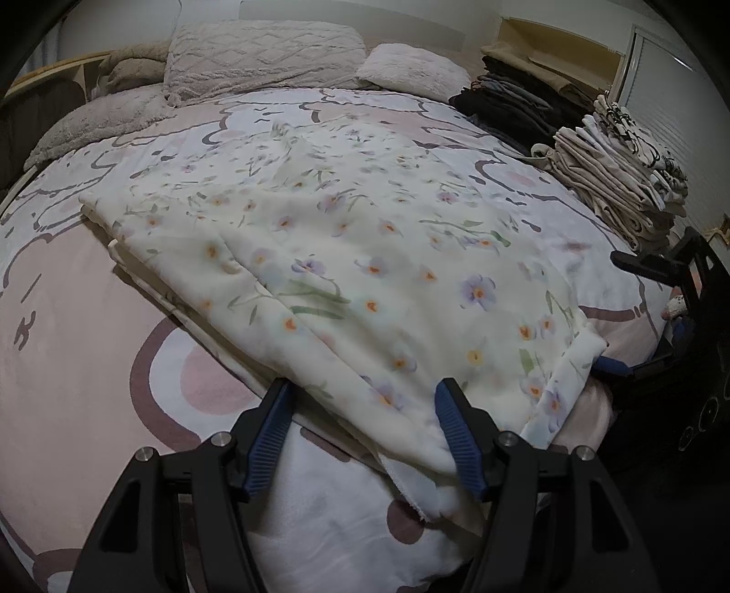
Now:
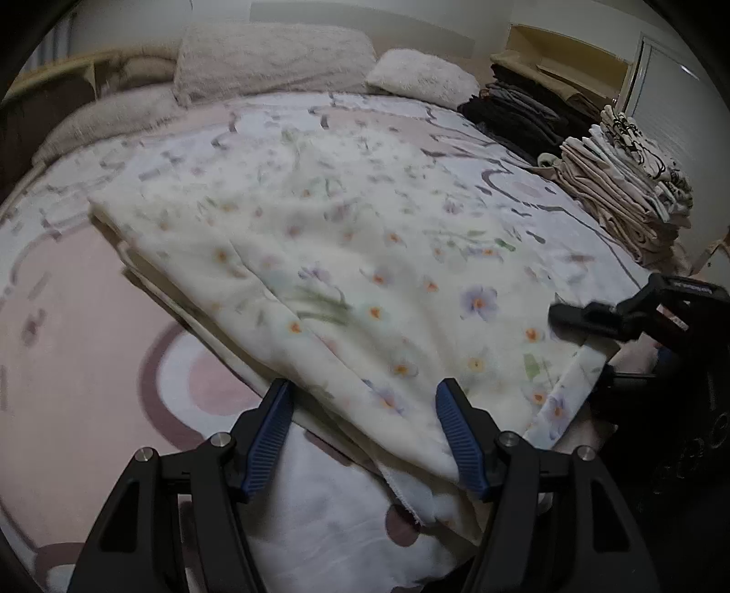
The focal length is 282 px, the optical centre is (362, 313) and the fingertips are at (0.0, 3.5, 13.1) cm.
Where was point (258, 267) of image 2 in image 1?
[250, 261]
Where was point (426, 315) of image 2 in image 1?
[423, 307]
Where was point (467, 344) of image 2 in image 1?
[466, 335]
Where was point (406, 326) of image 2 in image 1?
[403, 319]
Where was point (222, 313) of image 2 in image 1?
[214, 310]
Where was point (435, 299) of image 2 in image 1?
[433, 289]
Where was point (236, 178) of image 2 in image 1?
[227, 173]
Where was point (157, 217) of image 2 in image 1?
[148, 214]
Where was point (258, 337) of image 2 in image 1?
[252, 335]
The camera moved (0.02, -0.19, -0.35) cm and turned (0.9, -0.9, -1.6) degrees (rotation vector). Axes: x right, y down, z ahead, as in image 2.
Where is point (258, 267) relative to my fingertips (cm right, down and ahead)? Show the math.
Match in image 1: (250, 261)
Lens distortion: small
Corrected for the turn = (250, 261) rotated by (-0.9, 0.9, 1.6) degrees = (257, 263)
Disparity in y = 263 − 267 = -4 px, too small to triangulate
Depth ≈ 13.6 cm
Right of the camera ≈ -5.3 cm
Down from the camera ≈ -2.4 cm
Offset = (right, down, depth) − fingertips = (-5.3, -2.4, 13.6) − (0.0, 3.5, 13.1) = (-5.3, -5.9, 0.5) cm
Would closing now pinch that exact spot? no
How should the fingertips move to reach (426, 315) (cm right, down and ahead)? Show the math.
Match in image 1: (423, 307)
Lens distortion: small
Corrected for the turn = (423, 307) rotated by (-0.9, 0.9, 1.6) degrees = (428, 313)
Disparity in x = 428 − 426 = 2 px, too small to triangulate
Depth ≈ 13.3 cm
Right of the camera = (x − centre x) × depth / focal length = (426 − 362) × 13.3 / 282 = 3.0 cm
Down from the camera = (y − centre y) × depth / focal length = (315 − 313) × 13.3 / 282 = 0.1 cm
Offset = (right, down, depth) − fingertips = (3.0, 0.1, 13.3) − (0.0, 3.5, 13.1) = (3.0, -3.4, 0.2) cm
Would closing now pinch that exact spot? no
